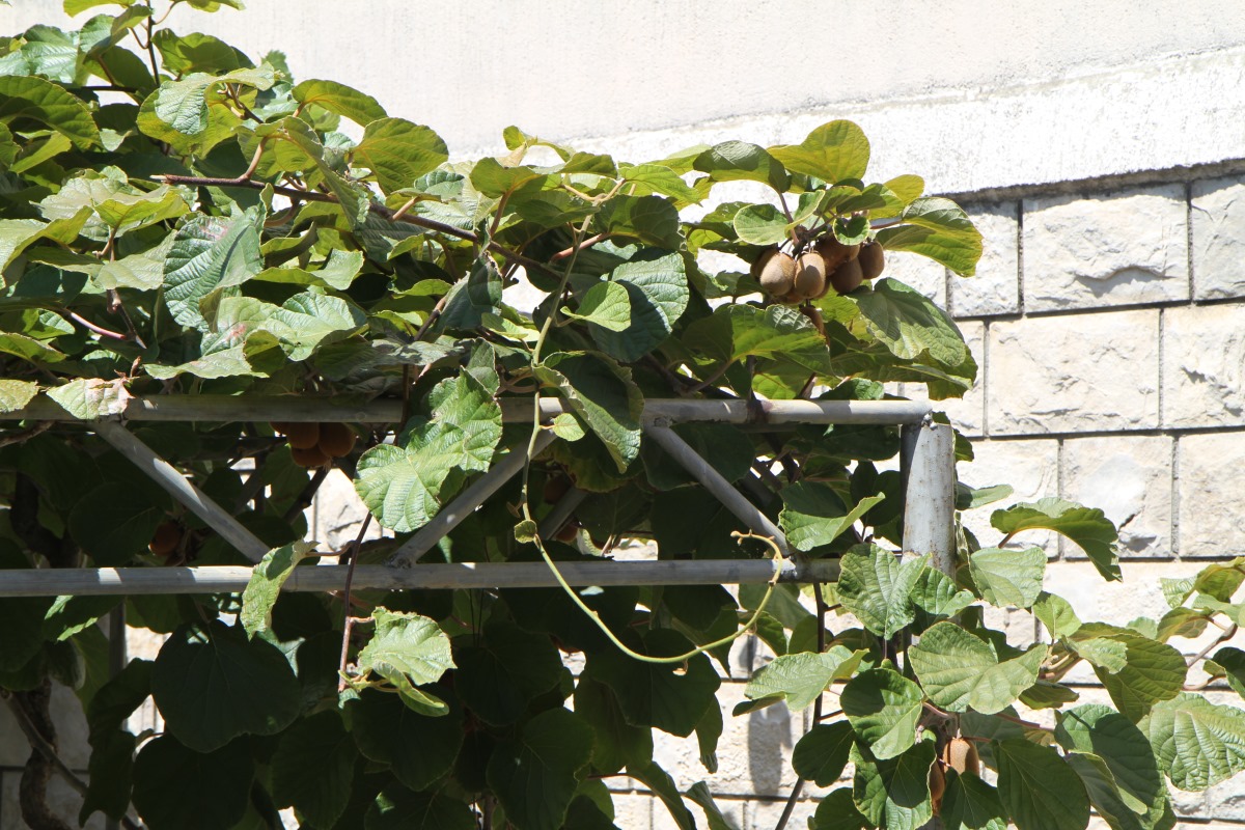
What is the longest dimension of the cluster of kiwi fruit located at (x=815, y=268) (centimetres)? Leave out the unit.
16
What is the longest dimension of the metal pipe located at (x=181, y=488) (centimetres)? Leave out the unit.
25
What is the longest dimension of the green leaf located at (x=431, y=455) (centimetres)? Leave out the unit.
18
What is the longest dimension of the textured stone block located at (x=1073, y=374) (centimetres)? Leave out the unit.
36
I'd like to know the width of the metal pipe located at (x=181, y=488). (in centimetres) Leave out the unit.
3
